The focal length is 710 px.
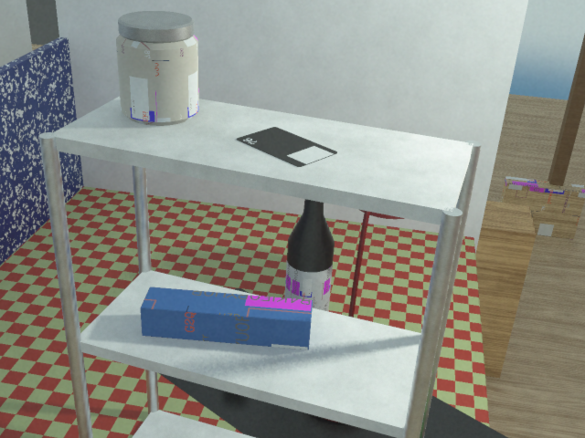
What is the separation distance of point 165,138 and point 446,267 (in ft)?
0.953

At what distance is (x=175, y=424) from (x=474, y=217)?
0.845 m

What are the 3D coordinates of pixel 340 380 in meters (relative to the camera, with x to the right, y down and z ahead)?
(0.051, 0.171, 0.749)

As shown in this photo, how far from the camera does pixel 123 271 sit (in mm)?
1384

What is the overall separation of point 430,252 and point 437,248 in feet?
3.087

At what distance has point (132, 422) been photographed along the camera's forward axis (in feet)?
3.374

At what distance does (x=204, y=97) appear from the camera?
5.071 feet

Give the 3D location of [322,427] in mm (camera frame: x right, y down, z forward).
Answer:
(44, 308, 1037)

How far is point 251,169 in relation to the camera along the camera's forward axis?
628 millimetres

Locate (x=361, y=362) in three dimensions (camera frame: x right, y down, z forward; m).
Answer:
(0.076, 0.158, 0.776)

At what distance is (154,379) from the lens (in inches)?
39.39

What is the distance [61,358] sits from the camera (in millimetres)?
1146

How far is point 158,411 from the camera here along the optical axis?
102.9 cm

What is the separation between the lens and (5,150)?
1.348 m

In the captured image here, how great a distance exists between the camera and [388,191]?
23.72 inches

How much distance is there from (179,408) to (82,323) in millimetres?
280

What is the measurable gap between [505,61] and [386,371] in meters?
0.851
